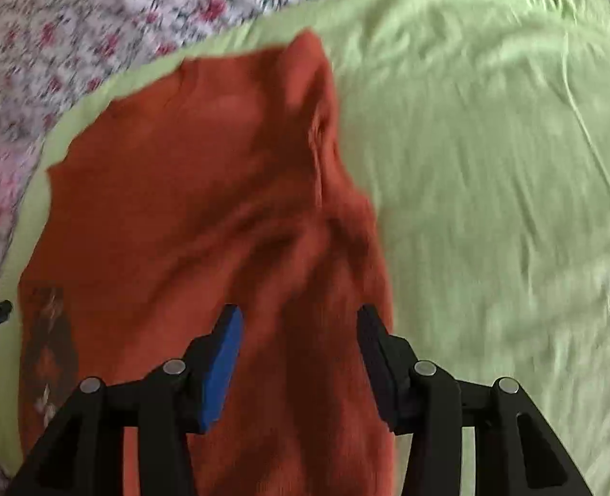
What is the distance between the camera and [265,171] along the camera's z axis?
215 mm

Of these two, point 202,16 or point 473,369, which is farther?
point 202,16

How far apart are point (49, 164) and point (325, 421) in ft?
1.942

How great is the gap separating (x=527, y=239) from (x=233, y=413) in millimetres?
212

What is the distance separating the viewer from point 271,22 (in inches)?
10.90

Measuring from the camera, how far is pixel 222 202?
22.2 cm

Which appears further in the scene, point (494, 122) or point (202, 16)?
point (202, 16)

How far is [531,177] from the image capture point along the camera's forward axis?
0.496 feet

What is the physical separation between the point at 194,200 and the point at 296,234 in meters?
0.104

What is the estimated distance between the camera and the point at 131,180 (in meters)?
0.277

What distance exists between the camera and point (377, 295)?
15.9cm

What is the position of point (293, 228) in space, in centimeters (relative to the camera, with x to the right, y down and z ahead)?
(-0.8, -1.3, 19.0)

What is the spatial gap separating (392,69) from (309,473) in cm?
31.4

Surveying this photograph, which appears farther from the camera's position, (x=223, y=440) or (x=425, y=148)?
(x=425, y=148)

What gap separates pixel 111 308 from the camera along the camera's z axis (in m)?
0.229

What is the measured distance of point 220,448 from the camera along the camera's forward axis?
0.158m

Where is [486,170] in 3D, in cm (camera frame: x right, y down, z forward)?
(12.2, -5.0, 16.5)

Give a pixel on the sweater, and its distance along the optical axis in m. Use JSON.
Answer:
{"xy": [204, 206], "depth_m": 0.228}
